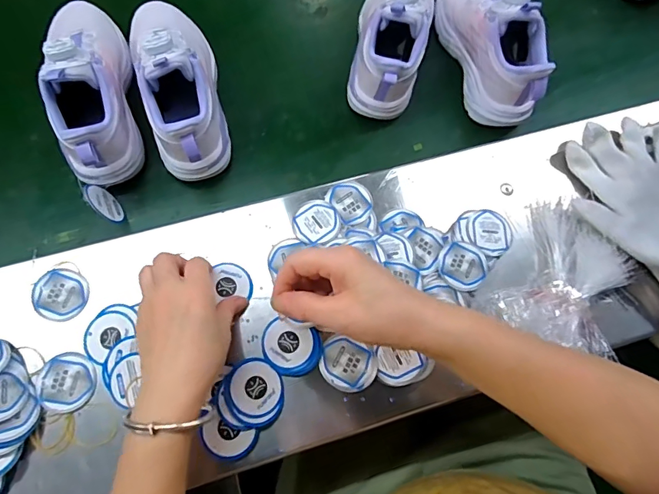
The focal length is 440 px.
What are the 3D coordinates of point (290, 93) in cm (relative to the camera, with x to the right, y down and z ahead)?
(-4.7, -18.1, 50.8)

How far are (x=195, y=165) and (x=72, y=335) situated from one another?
19.8cm

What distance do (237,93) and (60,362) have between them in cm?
33.8

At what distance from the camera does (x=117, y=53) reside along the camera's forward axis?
458 mm

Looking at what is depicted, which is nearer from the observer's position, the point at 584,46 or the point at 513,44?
the point at 513,44

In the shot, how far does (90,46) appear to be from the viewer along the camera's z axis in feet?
1.38

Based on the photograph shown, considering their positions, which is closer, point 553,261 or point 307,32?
point 553,261

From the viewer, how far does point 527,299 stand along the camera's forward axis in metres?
0.42

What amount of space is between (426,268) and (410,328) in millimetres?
139

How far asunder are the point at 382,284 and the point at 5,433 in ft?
1.08

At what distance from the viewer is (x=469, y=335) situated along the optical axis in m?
0.30

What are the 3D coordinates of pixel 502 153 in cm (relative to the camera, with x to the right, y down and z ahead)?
(18.8, -10.2, 48.9)

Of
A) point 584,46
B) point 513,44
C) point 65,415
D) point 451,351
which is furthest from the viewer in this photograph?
point 584,46

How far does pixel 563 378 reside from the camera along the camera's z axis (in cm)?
30.6

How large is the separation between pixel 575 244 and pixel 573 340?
9.7cm

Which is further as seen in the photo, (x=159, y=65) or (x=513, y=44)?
(x=513, y=44)

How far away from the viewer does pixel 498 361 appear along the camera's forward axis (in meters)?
0.31

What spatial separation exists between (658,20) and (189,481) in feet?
2.63

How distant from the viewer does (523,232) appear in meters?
0.47

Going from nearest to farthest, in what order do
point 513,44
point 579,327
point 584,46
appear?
point 579,327, point 513,44, point 584,46

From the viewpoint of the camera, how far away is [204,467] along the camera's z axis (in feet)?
1.40

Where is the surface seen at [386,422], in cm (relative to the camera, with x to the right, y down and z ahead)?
(6.5, 20.3, 52.3)

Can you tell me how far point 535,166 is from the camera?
1.642ft
